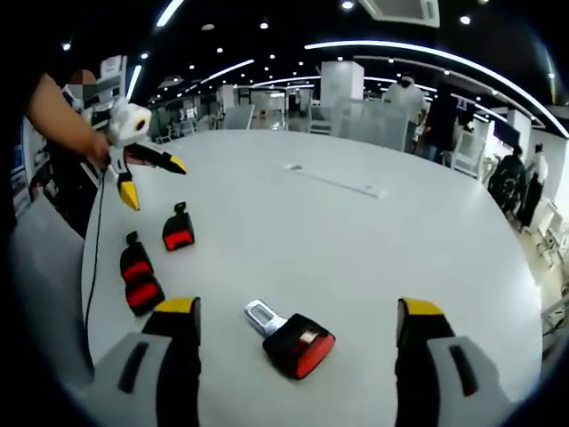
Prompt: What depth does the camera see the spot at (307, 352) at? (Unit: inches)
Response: The camera sees the spot at (307, 352) at a depth of 4.7 inches.

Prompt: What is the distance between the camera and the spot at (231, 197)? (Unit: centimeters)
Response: The camera is separated from the spot at (231, 197) by 38.9 centimeters.

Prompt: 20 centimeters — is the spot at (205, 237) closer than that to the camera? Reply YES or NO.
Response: NO

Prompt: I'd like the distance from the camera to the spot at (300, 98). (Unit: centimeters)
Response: The camera is separated from the spot at (300, 98) by 541.2 centimeters.

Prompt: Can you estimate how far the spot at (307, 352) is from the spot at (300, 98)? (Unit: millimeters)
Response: Measured in 3D, the distance from the spot at (300, 98) to the spot at (307, 352) is 6720 millimeters.

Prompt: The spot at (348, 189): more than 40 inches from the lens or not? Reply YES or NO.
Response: NO

